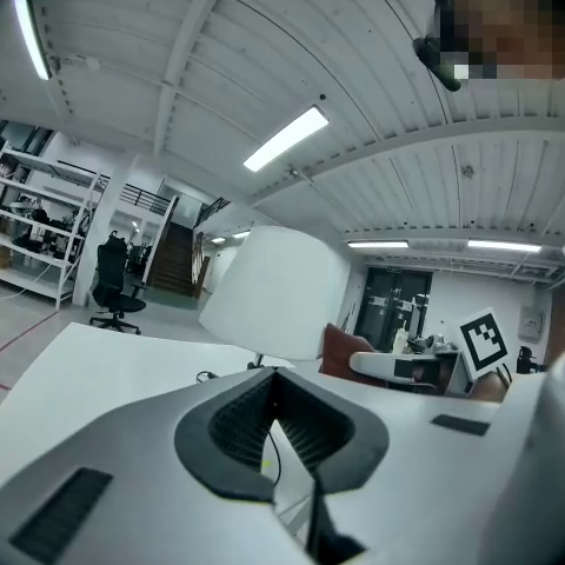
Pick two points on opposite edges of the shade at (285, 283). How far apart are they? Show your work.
True span ≈ 17.3 cm
Edges: (251, 350), (309, 237)
Span in the image = √((309 − 251)² + (350 − 237)²) = 127 px
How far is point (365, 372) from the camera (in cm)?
18.1
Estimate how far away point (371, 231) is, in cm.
334.9
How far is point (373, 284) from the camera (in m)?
4.468
